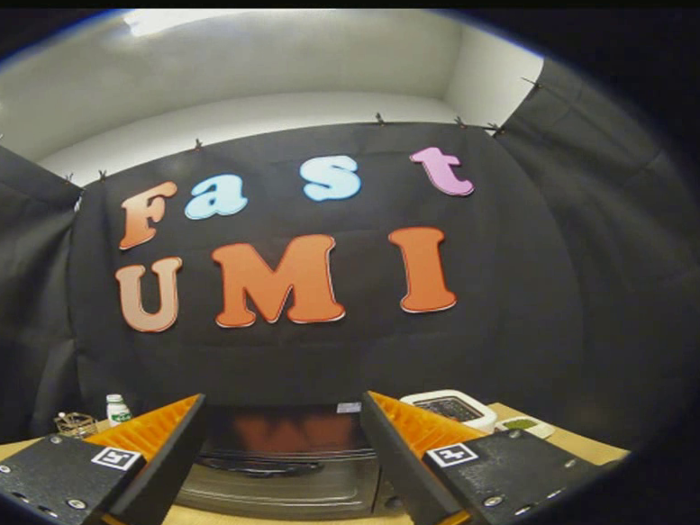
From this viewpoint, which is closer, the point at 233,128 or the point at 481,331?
the point at 481,331

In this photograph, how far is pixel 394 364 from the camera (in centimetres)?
78.2

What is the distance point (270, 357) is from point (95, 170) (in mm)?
1862

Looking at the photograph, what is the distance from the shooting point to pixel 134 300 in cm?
81.4

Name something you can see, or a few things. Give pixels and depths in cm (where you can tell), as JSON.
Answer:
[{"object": "small white bottle", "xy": [117, 408], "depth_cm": 42.3}, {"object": "toaster oven", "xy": [284, 474]}]

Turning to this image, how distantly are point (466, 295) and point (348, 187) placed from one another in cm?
52.4

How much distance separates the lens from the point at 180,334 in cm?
78.8

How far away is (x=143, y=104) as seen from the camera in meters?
1.42

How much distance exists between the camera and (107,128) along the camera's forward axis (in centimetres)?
144.2

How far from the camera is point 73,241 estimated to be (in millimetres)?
845

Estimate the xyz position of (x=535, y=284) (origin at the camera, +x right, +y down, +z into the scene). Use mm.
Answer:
(635, 57, 852)

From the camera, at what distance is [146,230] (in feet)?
2.90

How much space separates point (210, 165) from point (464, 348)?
1108mm

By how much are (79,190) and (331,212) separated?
117.6 cm

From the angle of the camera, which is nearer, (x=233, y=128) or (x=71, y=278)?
(x=71, y=278)

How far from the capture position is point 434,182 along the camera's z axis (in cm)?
95.1

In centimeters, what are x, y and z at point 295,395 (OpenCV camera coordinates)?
(-14.1, 43.5, 75.1)
